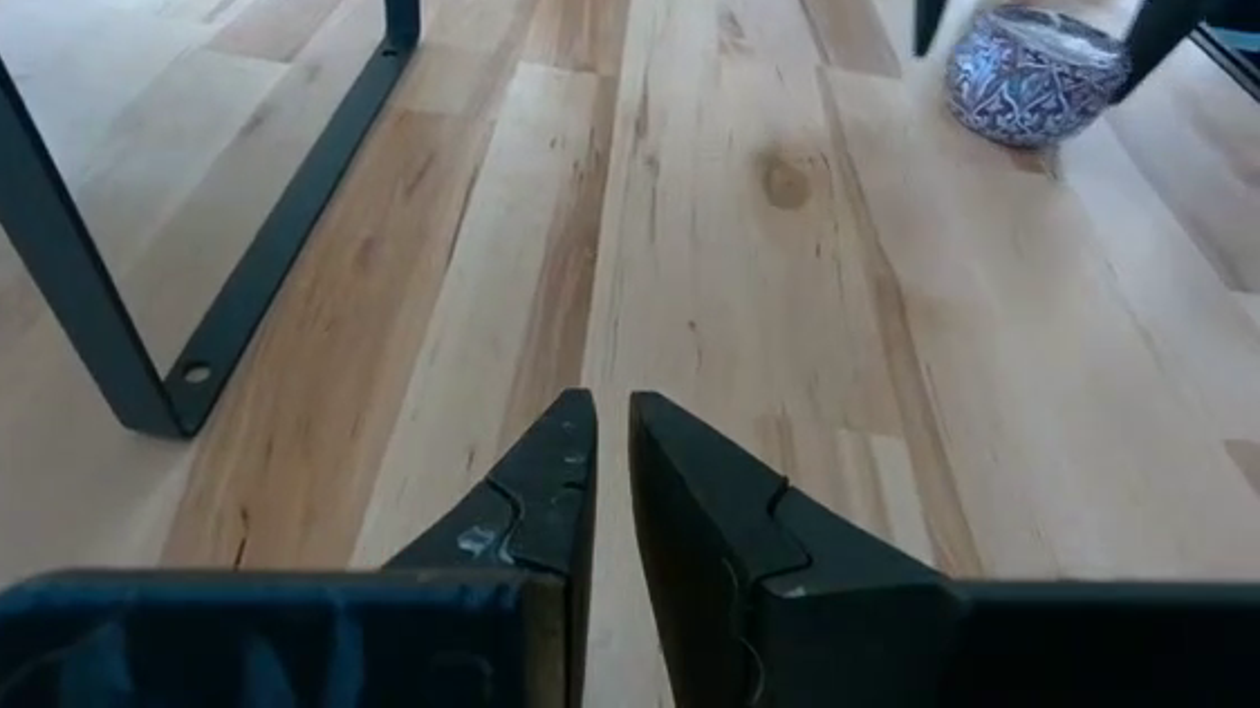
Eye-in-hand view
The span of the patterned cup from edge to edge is 2.3 inches.
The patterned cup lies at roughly 10.9 inches from the camera.
